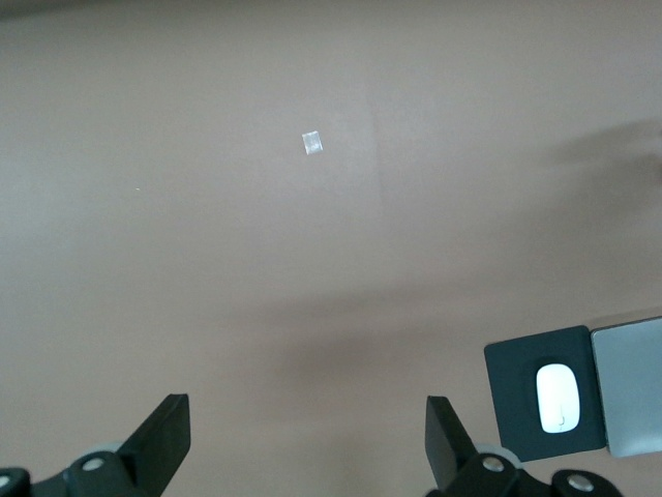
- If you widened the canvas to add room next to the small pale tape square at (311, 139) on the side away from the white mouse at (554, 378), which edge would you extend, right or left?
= left
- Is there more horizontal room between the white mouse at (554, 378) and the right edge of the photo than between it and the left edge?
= no
